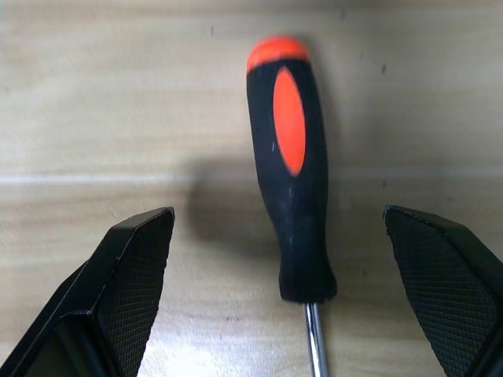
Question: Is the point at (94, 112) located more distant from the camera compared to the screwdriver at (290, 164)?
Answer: yes

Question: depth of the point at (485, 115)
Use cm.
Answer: 11.9 centimetres

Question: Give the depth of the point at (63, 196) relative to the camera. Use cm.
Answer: 12.2 centimetres

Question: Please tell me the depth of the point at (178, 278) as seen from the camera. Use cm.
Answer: 11.2 centimetres

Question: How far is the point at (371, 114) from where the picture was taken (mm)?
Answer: 122 millimetres

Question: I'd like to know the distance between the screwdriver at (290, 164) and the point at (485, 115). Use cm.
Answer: 8.5 centimetres

